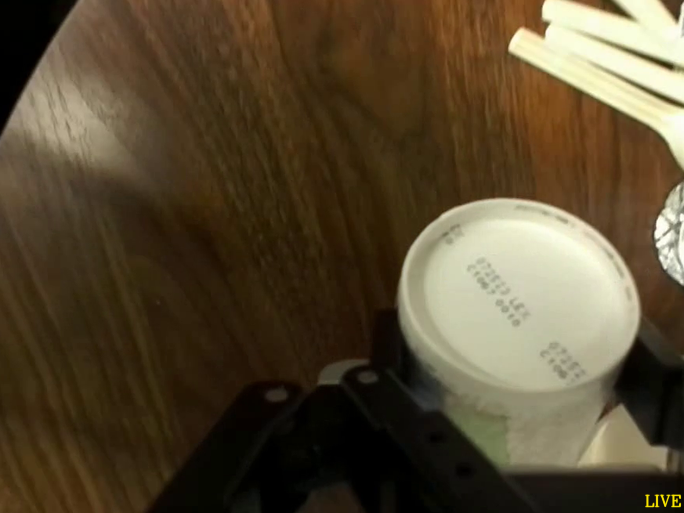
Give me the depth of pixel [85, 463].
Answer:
~24.3 cm
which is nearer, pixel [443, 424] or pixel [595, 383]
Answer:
pixel [443, 424]
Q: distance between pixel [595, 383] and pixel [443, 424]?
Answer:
~5.0 cm
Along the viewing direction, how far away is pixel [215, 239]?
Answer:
~23.6 cm
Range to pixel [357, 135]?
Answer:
~24.0 cm
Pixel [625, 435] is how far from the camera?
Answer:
~27.2 cm
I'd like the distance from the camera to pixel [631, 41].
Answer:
~25.2 cm
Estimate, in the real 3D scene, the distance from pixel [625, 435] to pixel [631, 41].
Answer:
~18.9 cm
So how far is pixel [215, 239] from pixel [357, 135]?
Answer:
~7.2 cm
